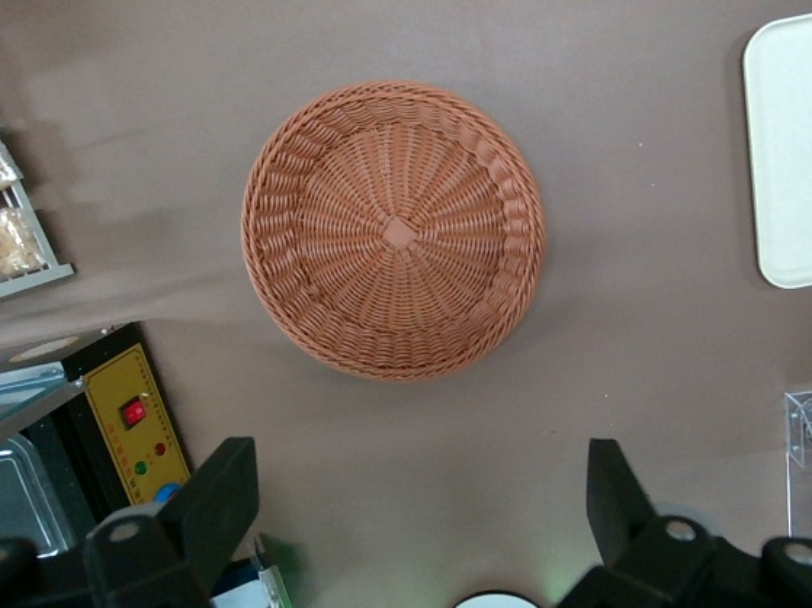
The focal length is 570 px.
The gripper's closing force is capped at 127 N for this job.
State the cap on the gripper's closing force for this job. The closing force is capped at 127 N.
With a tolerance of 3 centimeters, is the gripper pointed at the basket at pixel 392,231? no
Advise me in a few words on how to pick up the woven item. Grip the rim gently.
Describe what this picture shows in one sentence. A round, reddish-brown wicker basket sits on a grey-brown surface, with black gripper parts at the bottom, a machine with a yellow control panel at the left and a white tray at the right.
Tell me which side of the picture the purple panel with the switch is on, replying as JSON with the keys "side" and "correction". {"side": "left", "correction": "The panel with the switch is yellow, not purple."}
